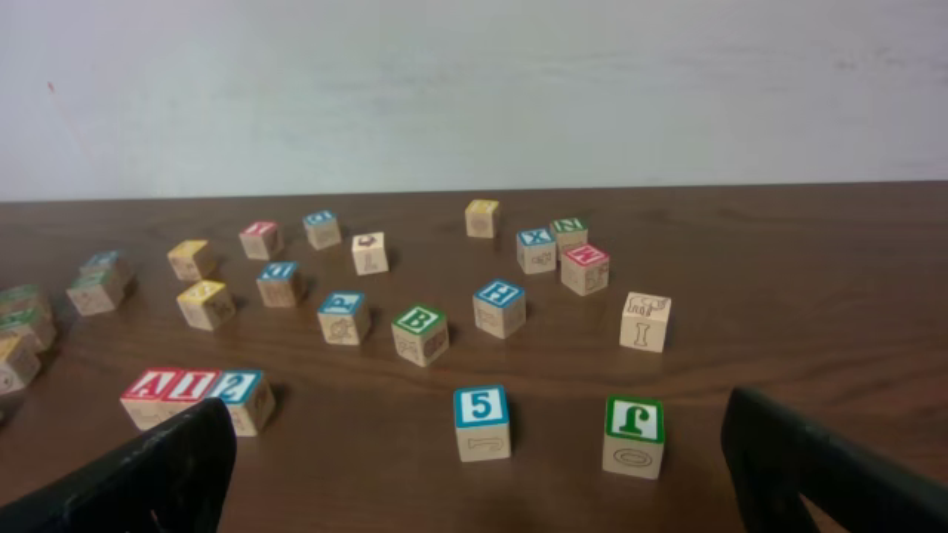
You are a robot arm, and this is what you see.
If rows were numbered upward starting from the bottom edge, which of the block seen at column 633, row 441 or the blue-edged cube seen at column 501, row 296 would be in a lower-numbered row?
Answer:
The block
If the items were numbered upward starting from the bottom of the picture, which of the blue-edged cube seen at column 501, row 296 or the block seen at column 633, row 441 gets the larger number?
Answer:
The blue-edged cube
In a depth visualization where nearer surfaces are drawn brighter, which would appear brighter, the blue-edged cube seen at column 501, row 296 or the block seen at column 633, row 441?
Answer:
The block
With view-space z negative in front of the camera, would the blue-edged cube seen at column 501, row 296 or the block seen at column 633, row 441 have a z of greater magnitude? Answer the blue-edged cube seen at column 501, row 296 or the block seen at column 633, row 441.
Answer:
The blue-edged cube
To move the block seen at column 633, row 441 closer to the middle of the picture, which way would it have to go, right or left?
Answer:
Left
